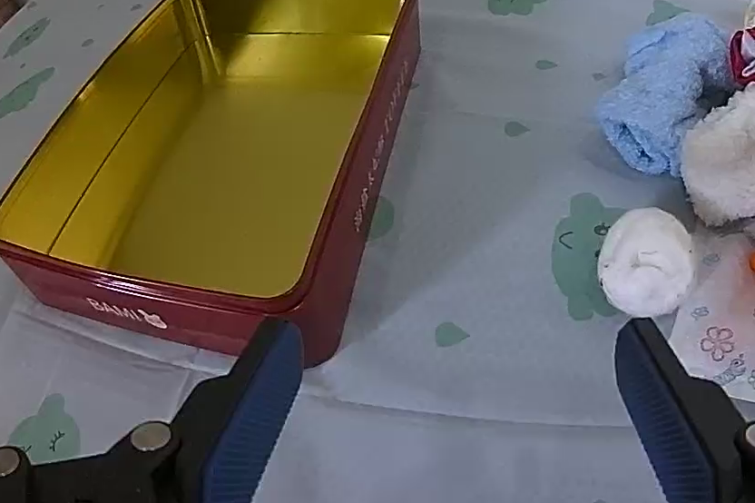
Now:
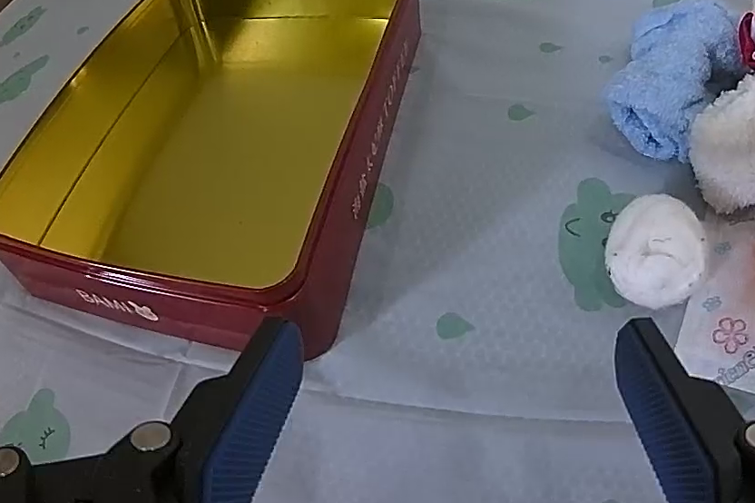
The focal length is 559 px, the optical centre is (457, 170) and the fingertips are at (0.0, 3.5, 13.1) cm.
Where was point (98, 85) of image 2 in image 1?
[105, 98]
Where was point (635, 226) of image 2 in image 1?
[624, 239]
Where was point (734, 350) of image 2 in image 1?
[721, 357]
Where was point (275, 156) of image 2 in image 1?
[278, 169]
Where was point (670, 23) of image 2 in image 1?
[661, 41]
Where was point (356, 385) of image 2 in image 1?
[355, 390]
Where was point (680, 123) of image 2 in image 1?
[670, 139]
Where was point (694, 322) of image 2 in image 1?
[682, 331]
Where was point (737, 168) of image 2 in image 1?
[723, 183]
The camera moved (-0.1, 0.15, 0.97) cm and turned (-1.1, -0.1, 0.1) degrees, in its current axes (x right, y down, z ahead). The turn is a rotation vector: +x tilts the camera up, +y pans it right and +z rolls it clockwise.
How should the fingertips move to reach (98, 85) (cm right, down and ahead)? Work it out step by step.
Same point in image 1: (105, 98)
Lens distortion: too large to triangulate
Depth by eye ≈ 27.4 cm
Right of the camera ≈ -20.9 cm
Down from the camera ≈ -5.0 cm
From the fingertips = (right, down, depth) - fingertips = (-20.9, -5.0, 27.4) - (0.0, 3.5, 13.1) = (-20.9, -8.5, 14.3) cm
Between the fingers? no
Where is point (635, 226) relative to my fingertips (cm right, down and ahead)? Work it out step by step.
Same point in image 1: (624, 239)
Lens distortion: small
Corrected for the turn = (624, 239) rotated by (1.1, 0.1, -0.1) degrees = (625, 228)
Disparity in x = 625 - 635 = -10 px
Pixels from centre = 625 - 457 = 168 px
Depth = (focal length * move right - pixels from centre * move ahead) / disparity = (559 * (-0.1) - 168 * 0.97) / (-10) = (-55.9 - 162.96) / (-10) = -218.86 / (-10) = 21.9 cm
Right of the camera ≈ 7.2 cm
Down from the camera ≈ 2.3 cm
From the fingertips = (right, down, depth) - fingertips = (7.2, 2.3, 21.9) - (0.0, 3.5, 13.1) = (7.2, -1.2, 8.8) cm
Between the fingers? no
